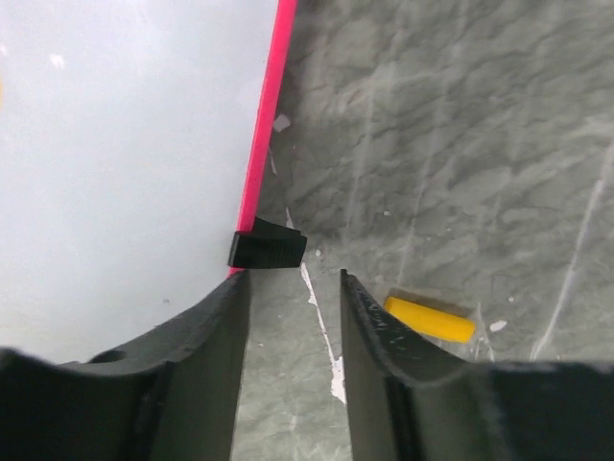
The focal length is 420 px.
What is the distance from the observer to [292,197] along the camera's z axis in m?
0.186

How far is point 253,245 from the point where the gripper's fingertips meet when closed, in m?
0.023

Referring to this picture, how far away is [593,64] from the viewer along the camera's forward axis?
0.161 m

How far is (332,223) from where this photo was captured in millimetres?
189

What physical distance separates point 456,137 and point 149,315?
14.7cm

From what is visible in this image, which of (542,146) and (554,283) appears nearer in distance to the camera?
(542,146)

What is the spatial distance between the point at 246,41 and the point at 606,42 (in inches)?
5.46

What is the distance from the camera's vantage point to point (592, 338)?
0.202 m

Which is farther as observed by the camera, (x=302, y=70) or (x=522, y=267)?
(x=522, y=267)

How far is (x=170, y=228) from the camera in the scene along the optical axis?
6.09 inches

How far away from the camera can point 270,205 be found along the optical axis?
0.187m

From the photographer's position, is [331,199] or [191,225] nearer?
[191,225]

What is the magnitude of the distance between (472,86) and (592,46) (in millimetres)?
47

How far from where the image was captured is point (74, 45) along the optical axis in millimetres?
134

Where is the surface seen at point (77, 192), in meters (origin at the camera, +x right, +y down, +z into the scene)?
(-0.083, -0.014, 0.149)

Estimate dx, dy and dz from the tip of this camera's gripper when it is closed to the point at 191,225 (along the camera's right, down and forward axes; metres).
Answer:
(-0.039, -0.020, 0.007)

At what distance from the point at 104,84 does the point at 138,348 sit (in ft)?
0.323

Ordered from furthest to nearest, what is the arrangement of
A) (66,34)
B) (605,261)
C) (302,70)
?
1. (605,261)
2. (302,70)
3. (66,34)

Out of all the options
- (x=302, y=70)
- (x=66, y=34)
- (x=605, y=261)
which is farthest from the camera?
(x=605, y=261)

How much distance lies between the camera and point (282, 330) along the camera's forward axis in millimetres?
210

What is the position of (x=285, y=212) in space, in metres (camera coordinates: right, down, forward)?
(-0.010, -0.008, 0.188)

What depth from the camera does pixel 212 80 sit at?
140mm

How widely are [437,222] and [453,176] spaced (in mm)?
22

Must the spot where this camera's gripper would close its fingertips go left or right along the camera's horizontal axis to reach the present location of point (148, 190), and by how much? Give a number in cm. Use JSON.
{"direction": "left", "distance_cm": 5.3}

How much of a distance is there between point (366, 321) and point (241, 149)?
8.3 cm

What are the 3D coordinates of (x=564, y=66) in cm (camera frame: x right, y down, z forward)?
(10.2, -6.5, 16.2)

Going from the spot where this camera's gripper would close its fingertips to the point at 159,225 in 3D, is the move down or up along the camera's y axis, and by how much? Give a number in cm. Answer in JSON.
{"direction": "up", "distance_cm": 2.0}
